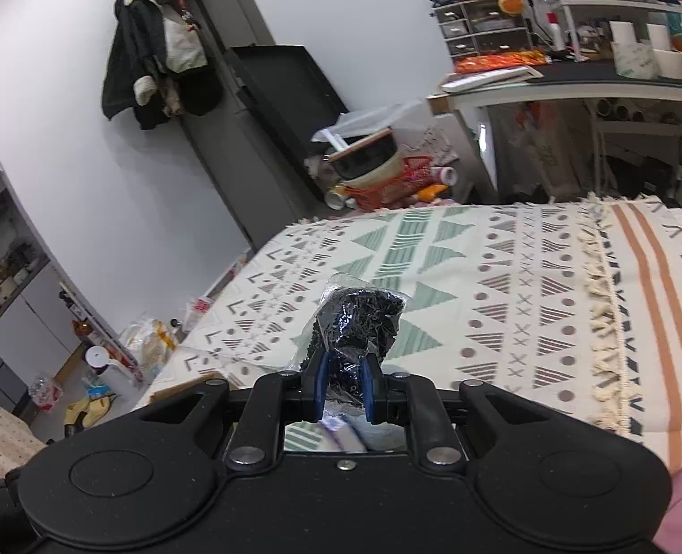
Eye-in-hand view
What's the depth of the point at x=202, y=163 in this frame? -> 1665 mm
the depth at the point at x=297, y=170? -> 937 mm
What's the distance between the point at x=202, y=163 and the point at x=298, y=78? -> 957 mm
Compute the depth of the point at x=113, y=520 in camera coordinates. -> 32 mm
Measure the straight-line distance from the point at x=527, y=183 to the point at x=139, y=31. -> 1549 mm
